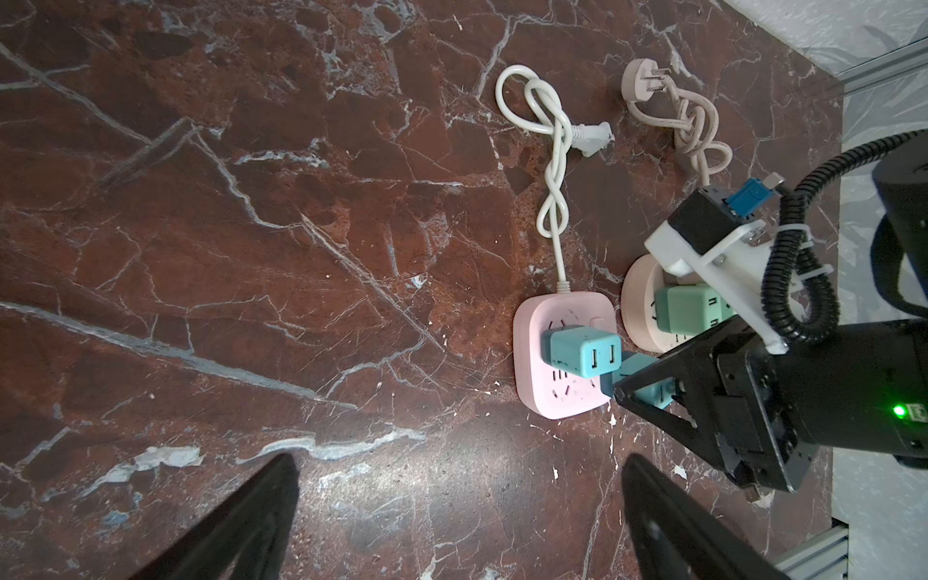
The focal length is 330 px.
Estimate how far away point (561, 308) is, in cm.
27.7
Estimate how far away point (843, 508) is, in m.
0.56
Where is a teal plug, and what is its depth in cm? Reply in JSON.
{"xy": [585, 351], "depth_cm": 22.7}
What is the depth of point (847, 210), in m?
0.57
